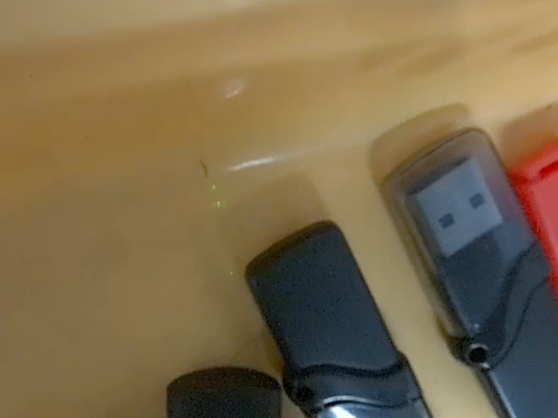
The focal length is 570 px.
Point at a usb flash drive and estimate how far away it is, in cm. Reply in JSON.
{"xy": [450, 196], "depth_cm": 9.4}
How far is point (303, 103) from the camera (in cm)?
9.1
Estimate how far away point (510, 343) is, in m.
0.100
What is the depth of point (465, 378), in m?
0.102
